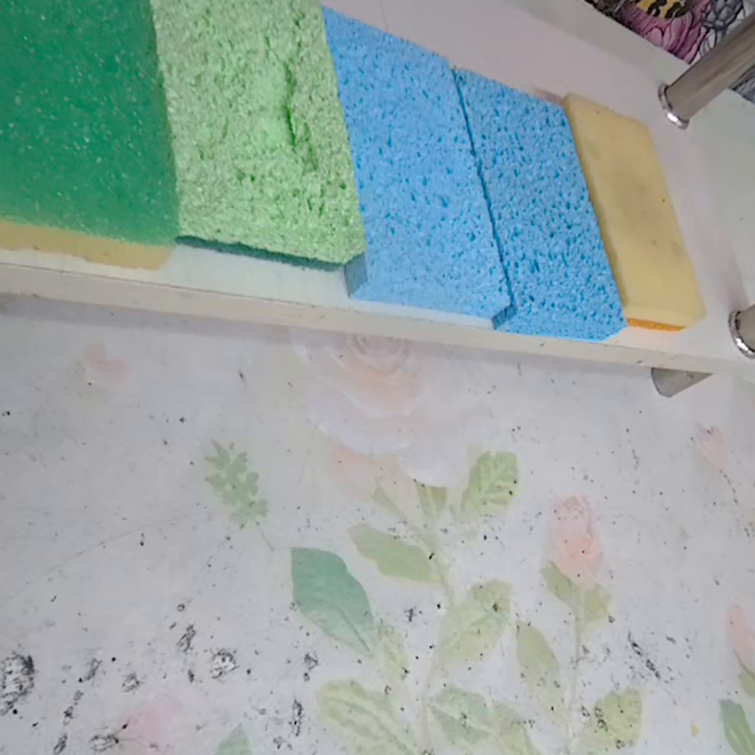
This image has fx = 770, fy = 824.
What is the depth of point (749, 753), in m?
0.475
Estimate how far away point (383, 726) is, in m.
0.328
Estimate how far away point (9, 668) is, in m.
0.251
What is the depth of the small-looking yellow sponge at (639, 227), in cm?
39.5
